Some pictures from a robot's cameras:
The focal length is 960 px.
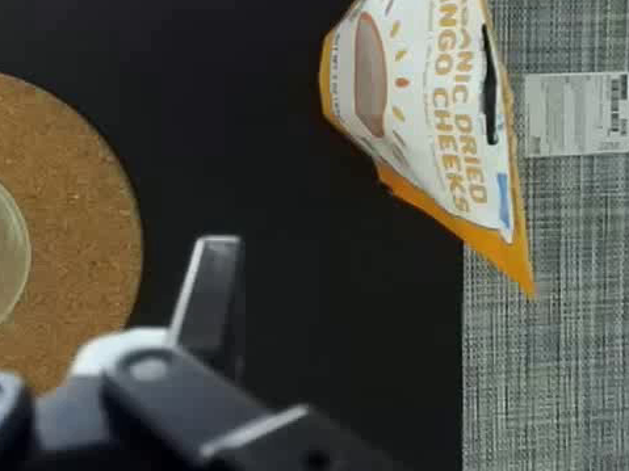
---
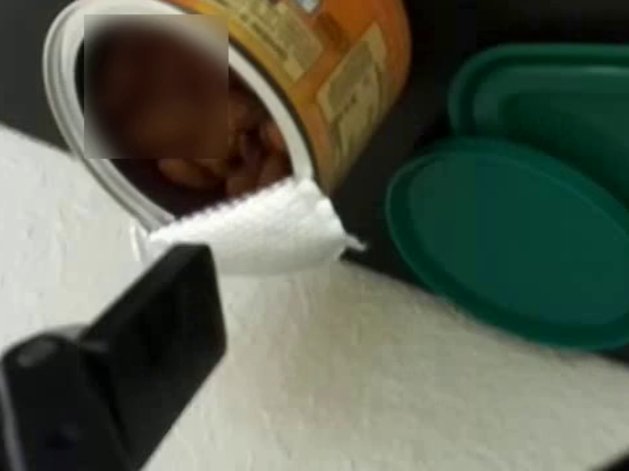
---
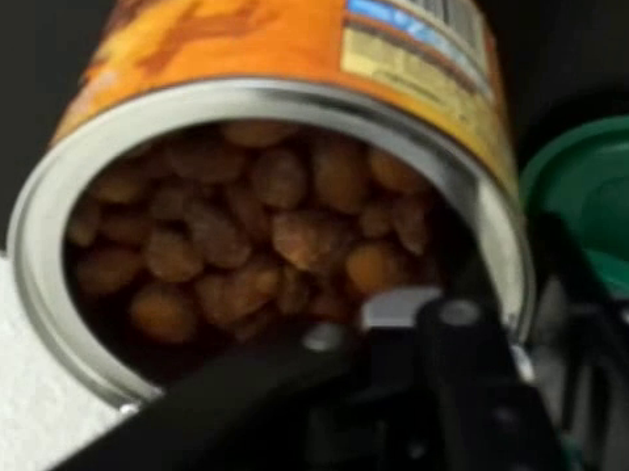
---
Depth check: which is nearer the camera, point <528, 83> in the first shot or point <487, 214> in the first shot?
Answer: point <487, 214> in the first shot
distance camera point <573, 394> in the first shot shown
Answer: about 55.3 cm
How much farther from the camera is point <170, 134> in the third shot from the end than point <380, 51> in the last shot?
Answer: 34.7 cm
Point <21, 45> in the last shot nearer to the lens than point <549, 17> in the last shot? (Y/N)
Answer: N
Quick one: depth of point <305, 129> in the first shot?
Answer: about 50.2 cm
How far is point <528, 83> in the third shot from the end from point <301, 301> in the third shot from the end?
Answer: about 16.9 cm
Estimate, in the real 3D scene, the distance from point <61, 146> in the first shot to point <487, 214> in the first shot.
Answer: about 23.1 cm
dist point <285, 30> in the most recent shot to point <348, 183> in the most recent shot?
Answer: about 3.3 cm
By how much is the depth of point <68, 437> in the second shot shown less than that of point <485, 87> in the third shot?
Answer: 5.9 cm
